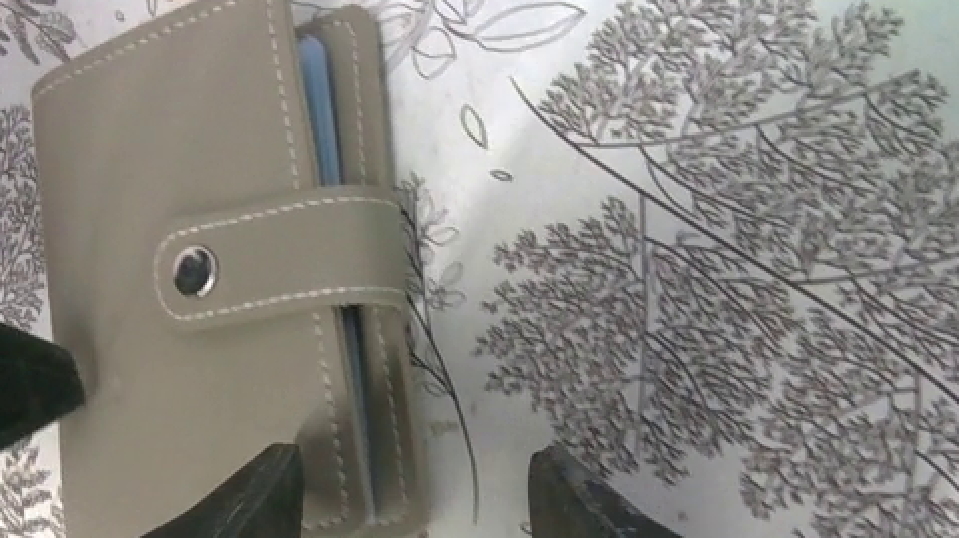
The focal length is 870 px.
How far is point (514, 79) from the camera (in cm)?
16.1
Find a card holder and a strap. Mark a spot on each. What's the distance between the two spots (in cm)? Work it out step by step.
Card holder: at (215, 255), depth ~ 15.8 cm
Strap: at (285, 255), depth ~ 15.3 cm
Offset across the image ~ 1.4 cm
Depth offset = 15.8 - 15.3 = 0.5 cm
Total distance = sqrt(offset across the image**2 + depth offset**2) = sqrt(1.4**2 + 0.5**2) = 1.5 cm
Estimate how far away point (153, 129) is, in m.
0.171
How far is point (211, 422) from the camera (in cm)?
16.1
